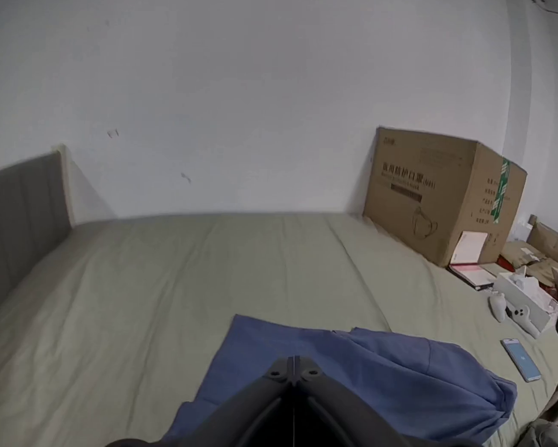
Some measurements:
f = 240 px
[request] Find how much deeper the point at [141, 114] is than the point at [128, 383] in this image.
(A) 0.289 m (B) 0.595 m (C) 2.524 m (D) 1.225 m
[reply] (B) 0.595 m
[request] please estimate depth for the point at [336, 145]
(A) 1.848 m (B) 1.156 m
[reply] (B) 1.156 m
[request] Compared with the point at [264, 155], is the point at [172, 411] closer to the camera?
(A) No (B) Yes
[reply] (B) Yes
